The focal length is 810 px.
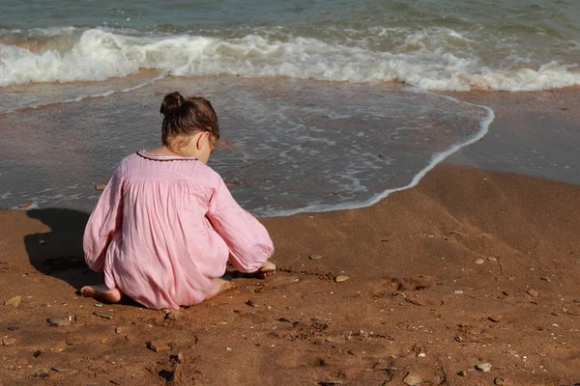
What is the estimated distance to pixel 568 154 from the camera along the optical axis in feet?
22.3

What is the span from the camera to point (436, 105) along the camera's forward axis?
846 cm

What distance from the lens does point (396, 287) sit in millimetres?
4398

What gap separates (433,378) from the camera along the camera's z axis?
3203 millimetres

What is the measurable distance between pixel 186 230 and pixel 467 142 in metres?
3.73

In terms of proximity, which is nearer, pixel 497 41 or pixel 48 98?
pixel 48 98

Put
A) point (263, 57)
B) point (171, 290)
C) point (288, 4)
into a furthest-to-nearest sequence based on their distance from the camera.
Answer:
1. point (288, 4)
2. point (263, 57)
3. point (171, 290)

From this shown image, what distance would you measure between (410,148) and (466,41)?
520cm

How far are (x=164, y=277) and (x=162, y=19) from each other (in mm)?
9428

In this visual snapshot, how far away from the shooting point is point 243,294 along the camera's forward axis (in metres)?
4.27

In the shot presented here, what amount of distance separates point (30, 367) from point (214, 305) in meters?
1.12

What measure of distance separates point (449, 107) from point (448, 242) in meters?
3.65

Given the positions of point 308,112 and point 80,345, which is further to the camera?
point 308,112

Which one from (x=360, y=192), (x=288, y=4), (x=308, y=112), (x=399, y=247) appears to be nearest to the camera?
(x=399, y=247)

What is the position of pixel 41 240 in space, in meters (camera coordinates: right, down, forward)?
(-1.50, 0.29, 4.88)

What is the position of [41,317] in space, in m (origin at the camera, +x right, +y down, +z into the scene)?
(-1.17, 0.59, 3.82)

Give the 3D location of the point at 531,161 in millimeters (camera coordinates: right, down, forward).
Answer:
(1952, -254, 6559)

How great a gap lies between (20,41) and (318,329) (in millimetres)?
9009

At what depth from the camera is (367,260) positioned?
477 centimetres

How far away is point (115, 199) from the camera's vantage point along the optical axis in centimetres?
411

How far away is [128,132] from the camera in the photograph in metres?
7.27

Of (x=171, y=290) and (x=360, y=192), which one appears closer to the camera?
(x=171, y=290)

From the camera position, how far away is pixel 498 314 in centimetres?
402
